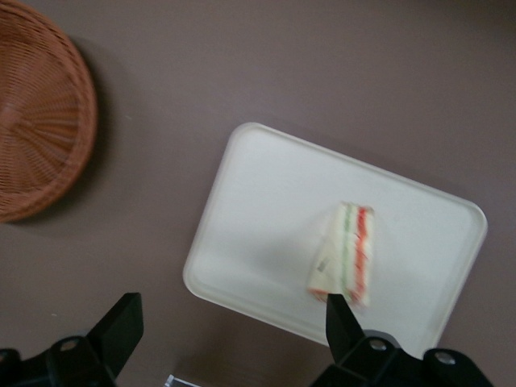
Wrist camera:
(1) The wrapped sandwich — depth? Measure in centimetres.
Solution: 44.4 centimeters
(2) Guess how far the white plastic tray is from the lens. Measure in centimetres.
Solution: 44.7 centimeters
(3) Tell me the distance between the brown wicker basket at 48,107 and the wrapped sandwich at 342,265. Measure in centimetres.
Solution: 47.5 centimeters
